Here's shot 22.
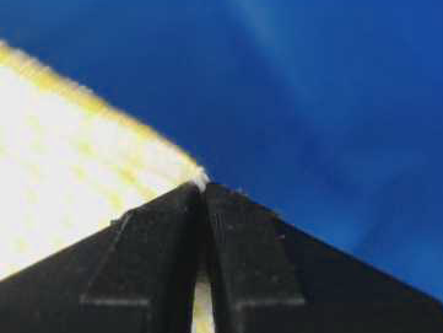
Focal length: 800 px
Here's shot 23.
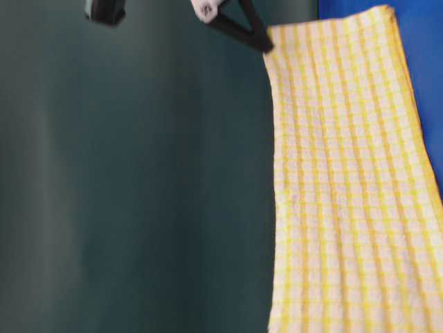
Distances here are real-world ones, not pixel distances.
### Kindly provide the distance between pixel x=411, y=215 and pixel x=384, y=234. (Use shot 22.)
Around 1.2 cm

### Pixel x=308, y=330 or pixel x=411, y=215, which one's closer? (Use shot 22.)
Pixel x=308, y=330

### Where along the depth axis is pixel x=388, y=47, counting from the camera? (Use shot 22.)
Around 31.4 cm

